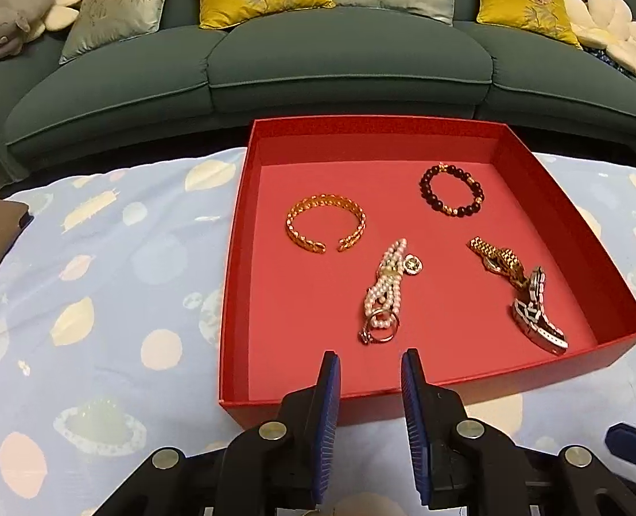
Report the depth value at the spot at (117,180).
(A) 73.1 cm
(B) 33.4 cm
(B)
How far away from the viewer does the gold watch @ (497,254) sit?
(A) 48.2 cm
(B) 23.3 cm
(B)
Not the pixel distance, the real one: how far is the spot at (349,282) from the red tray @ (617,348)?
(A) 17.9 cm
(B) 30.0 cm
(A)
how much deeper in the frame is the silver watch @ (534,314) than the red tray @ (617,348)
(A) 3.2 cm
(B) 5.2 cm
(B)
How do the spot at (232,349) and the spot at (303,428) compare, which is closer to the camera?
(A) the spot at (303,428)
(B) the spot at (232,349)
(A)
